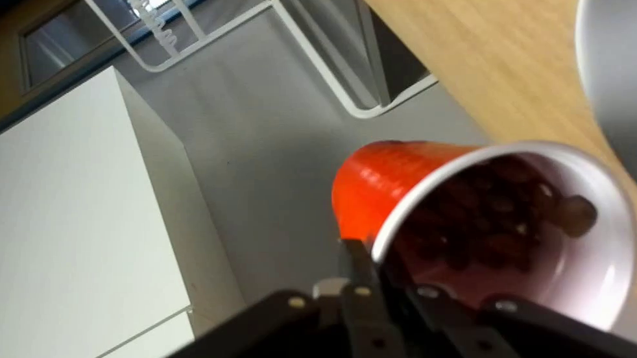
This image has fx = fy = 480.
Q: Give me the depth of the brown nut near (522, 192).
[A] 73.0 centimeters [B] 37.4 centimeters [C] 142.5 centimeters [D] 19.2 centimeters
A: [D] 19.2 centimeters
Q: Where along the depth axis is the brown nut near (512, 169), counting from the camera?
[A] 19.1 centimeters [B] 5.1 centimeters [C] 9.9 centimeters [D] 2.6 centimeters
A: [A] 19.1 centimeters
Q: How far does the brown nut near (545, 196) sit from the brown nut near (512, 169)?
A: 1.6 centimeters
